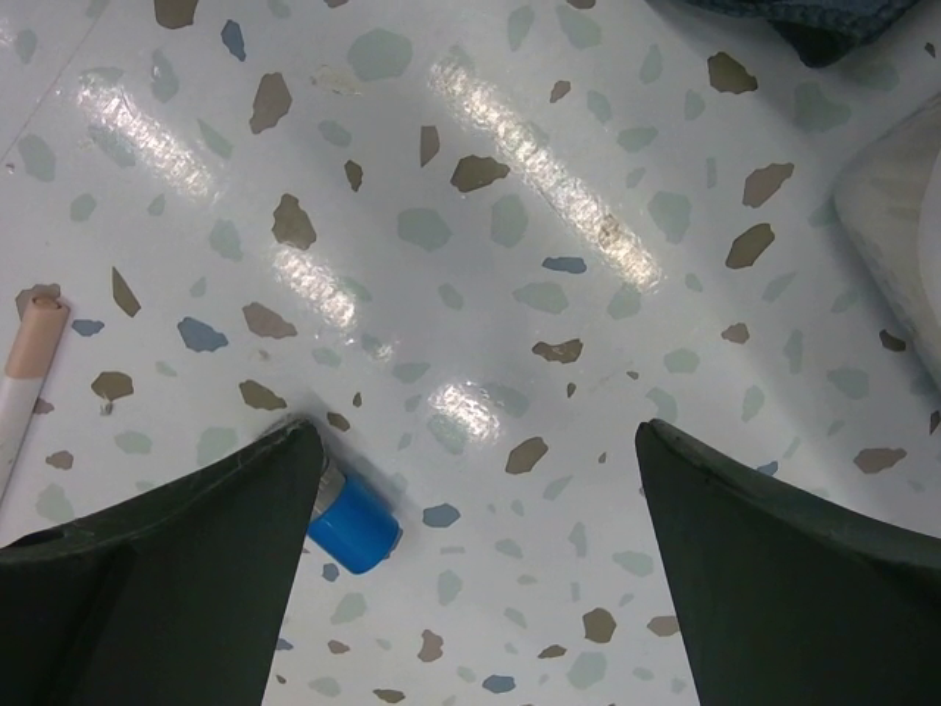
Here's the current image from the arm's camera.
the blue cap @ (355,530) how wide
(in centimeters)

3.1 cm.

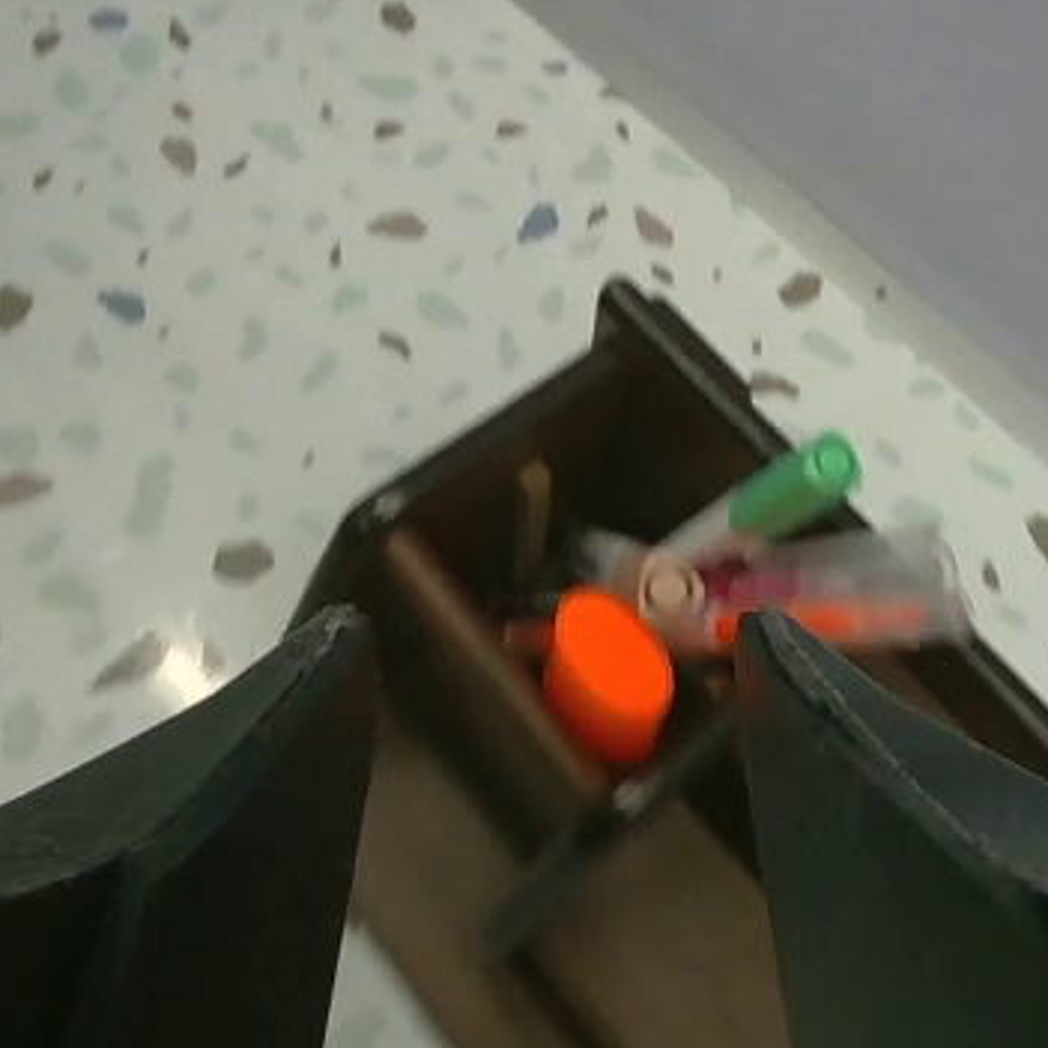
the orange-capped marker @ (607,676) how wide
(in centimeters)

2.4 cm.

